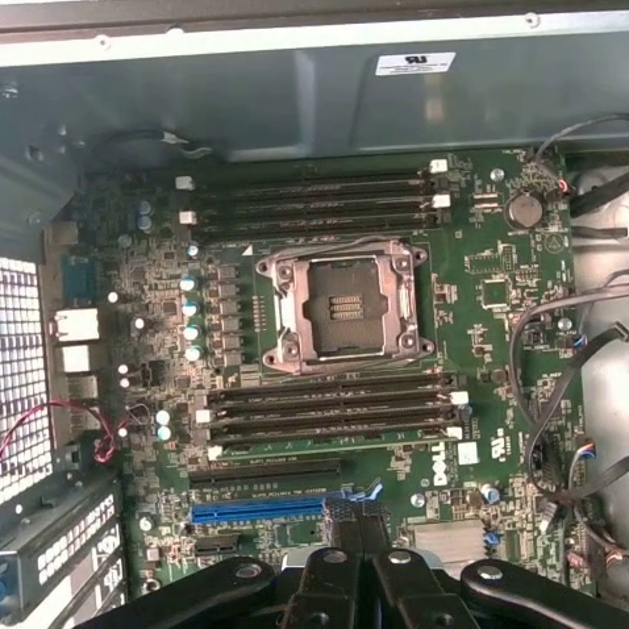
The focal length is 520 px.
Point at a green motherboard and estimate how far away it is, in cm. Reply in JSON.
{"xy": [267, 382], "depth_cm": 31.3}
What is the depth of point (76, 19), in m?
0.16
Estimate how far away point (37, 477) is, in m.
0.26
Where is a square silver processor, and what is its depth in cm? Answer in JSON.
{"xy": [346, 307], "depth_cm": 31.2}
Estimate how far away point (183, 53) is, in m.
0.17
